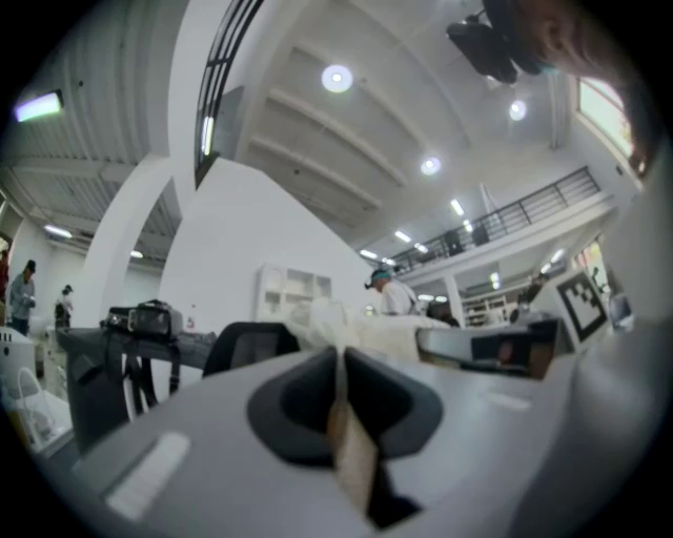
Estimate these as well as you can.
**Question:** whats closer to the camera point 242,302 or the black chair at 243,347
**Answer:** black chair at 243,347

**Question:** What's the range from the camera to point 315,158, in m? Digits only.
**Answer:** 4.430

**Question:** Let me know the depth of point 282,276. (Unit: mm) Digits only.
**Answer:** 1813

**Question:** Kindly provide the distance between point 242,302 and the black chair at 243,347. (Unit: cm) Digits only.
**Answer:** 164.5

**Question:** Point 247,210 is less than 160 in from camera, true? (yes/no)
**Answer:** Yes

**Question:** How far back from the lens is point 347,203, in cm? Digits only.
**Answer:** 605.6

